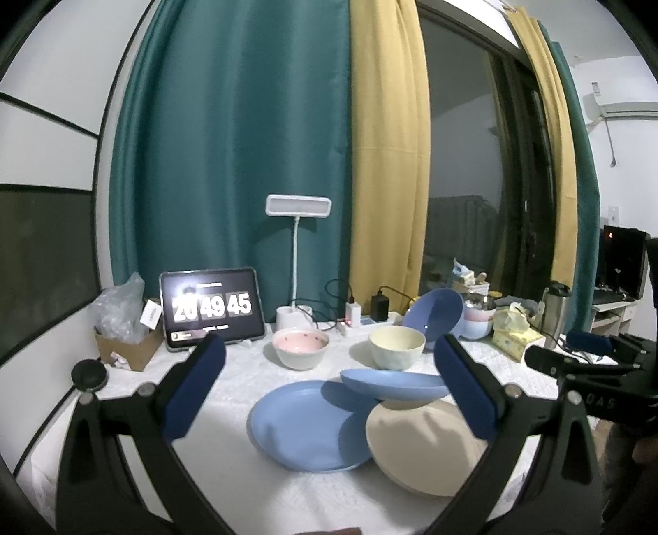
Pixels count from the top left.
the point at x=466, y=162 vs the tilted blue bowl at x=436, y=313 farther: point at x=466, y=162
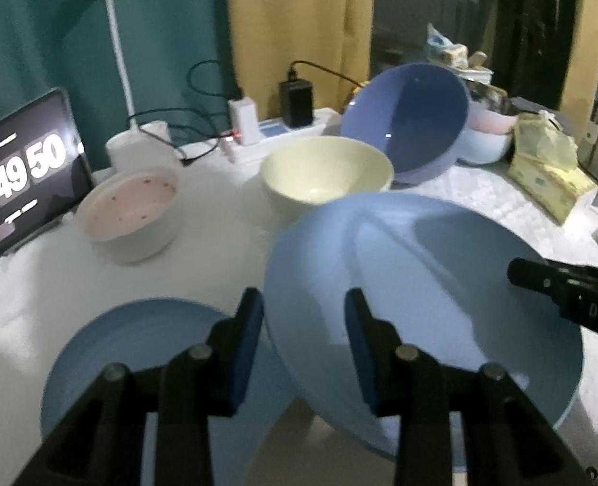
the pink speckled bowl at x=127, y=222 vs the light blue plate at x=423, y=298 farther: pink speckled bowl
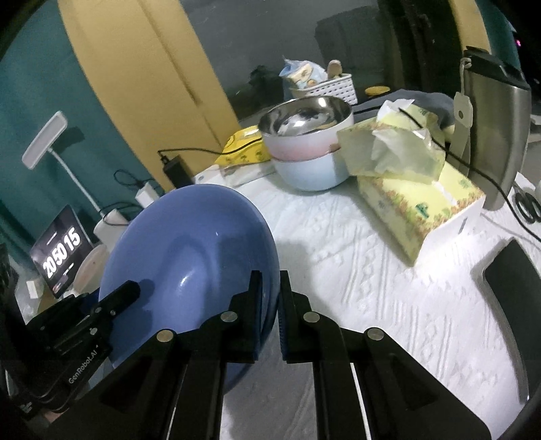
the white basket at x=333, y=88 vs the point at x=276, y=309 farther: white basket at x=333, y=88
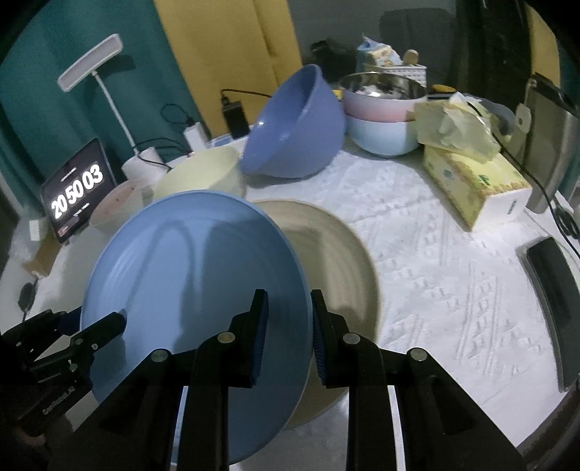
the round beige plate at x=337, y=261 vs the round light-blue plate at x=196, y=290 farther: round beige plate
